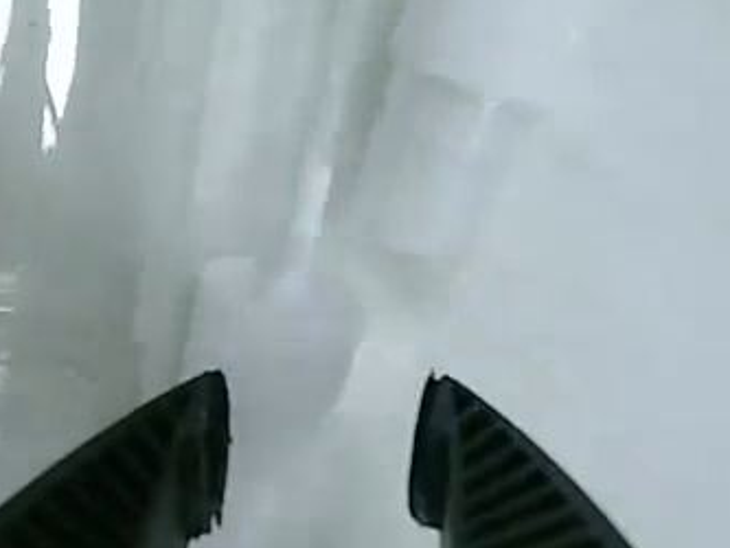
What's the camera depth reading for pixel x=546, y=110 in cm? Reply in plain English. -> In this image, the depth of pixel x=546, y=110 is roughly 14.2 centimetres.
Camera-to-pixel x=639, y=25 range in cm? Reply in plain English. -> In camera coordinates, pixel x=639, y=25 has a depth of 14.0 centimetres.
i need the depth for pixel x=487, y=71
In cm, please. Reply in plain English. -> Relative to the camera, pixel x=487, y=71 sits at a depth of 14.0 centimetres.
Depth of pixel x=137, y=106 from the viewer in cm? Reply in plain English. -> The camera is separated from pixel x=137, y=106 by 13.8 centimetres.
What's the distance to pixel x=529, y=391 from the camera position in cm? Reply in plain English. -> Pixel x=529, y=391 lies at roughly 15.3 centimetres from the camera.
